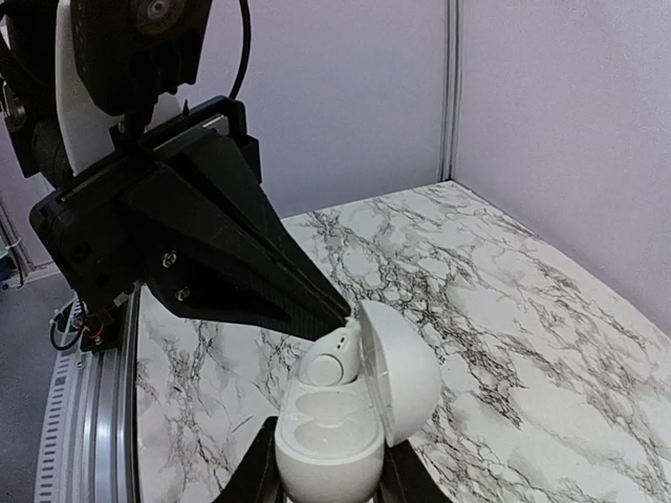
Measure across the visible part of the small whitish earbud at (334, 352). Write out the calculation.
Physical size ≈ 1.5 cm
Endpoints: (306, 352), (359, 352)
Size in pixels = 359 - 306 = 53 px
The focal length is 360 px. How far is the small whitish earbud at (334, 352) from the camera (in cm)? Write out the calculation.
Depth = focal length * physical size / size in pixels = 360 * 1.5 / 53 = 10.2 cm
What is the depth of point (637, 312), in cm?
41.2
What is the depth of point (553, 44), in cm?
47.1
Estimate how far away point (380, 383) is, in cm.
7.8
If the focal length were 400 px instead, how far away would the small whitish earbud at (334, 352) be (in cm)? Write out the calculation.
Depth = focal length * physical size / size in pixels = 400 * 1.5 / 53 = 11.3 cm
